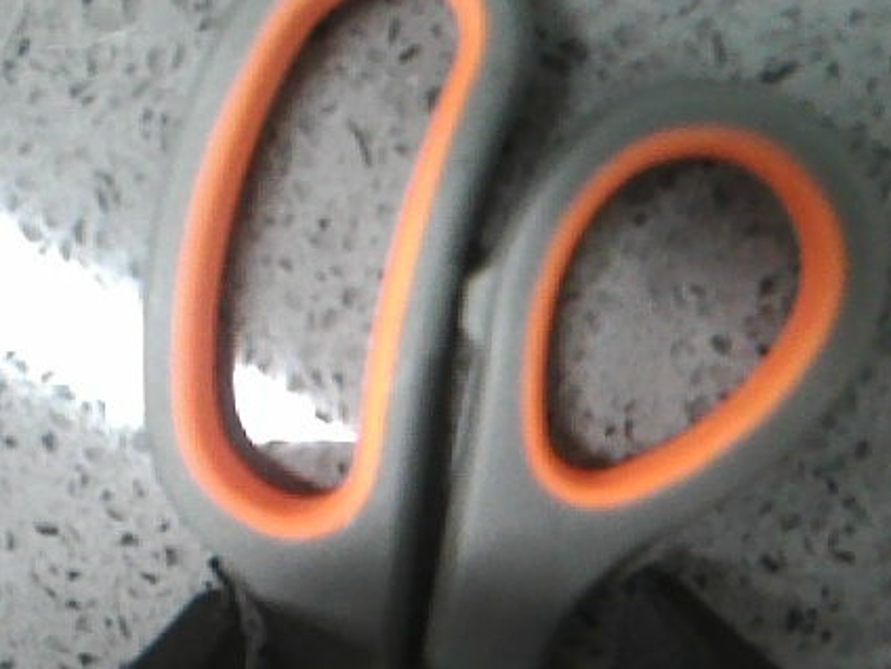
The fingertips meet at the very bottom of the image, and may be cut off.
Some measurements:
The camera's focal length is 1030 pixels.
To be in line with the scissors at column 415, row 588, the fingertips should slide 0.4 cm to the left.
The camera sees the scissors at column 415, row 588 at a depth of 11.9 cm.
